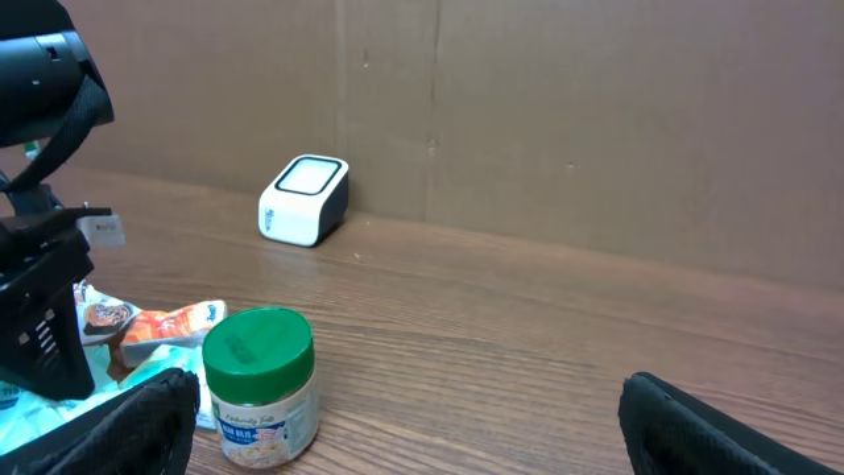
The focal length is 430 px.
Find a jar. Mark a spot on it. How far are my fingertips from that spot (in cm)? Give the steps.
Where the fingertips would meet: pixel (417, 392), depth ~ 9.5 cm
Jar: pixel (259, 343), depth ~ 26.0 cm
Ahead = object depth - fingertip depth = 26.0 - 9.5 = 16.5 cm
Right of the fingertips ~ -9.7 cm
Down from the fingertips ~ 3.1 cm
Total distance = sqrt(ahead**2 + right**2 + down**2) = sqrt(16.5**2 + (-9.7)**2 + 3.1**2) = 19.4 cm
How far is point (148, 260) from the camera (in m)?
0.50
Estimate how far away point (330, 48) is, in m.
0.60
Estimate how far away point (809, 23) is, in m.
0.44
